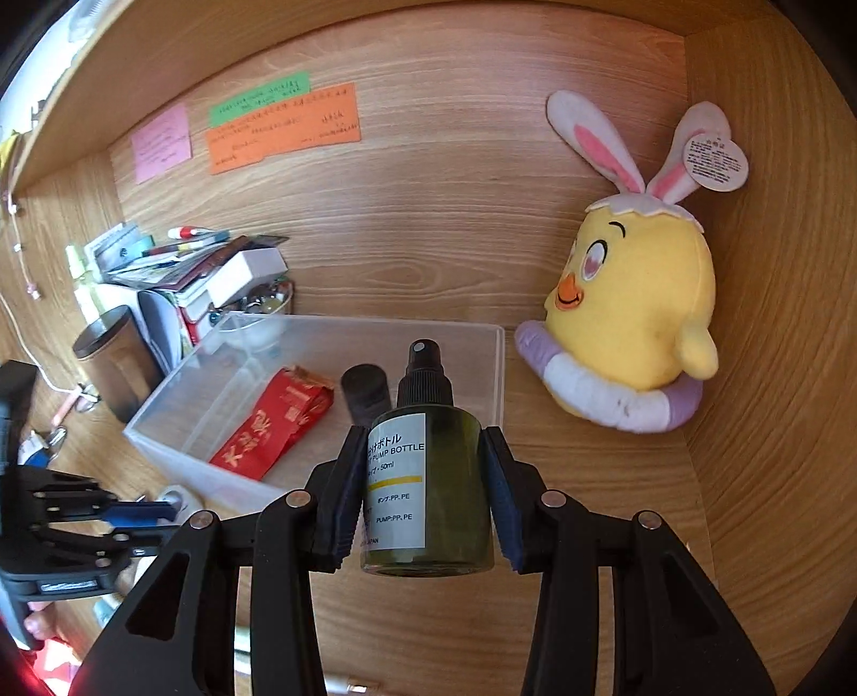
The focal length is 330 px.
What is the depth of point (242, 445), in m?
0.245
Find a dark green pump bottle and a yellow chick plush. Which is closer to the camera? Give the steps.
Dark green pump bottle: at (427, 515), depth ≈ 7.9 cm
Yellow chick plush: at (623, 351), depth ≈ 17.8 cm
Depths: 7.9 < 17.8
Answer: dark green pump bottle
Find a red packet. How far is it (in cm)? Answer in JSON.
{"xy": [295, 397], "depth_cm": 26.2}
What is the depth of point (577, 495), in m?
0.203
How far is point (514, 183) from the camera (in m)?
0.271
